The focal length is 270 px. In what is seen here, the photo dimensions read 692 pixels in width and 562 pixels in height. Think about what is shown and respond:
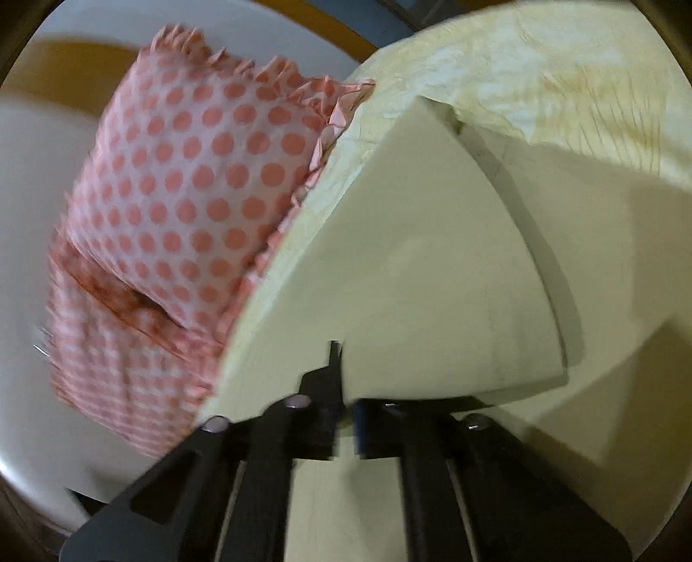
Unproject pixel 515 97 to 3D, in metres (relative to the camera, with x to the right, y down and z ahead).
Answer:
(0.088, -0.096, 0.092)

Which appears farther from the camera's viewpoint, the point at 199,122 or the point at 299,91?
the point at 299,91

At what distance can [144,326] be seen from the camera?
1.287 feet

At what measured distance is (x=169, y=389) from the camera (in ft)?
1.26

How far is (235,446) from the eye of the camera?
6.5cm

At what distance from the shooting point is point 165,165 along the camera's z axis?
0.25 m

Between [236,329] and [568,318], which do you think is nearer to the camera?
[568,318]

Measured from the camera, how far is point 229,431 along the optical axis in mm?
65

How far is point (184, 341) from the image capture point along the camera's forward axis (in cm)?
40.9

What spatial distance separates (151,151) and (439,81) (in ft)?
1.07

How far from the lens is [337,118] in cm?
25.8

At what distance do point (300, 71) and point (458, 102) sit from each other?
1.416 ft

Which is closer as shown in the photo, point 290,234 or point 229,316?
point 290,234

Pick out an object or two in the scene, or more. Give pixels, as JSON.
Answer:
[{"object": "pants", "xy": [433, 267]}]

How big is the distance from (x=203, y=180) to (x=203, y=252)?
88mm

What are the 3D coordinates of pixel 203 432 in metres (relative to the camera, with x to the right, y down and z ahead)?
(-0.043, 0.045, 0.062)

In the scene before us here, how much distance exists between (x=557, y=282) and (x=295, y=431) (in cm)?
9.5

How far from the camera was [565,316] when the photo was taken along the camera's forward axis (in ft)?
0.20
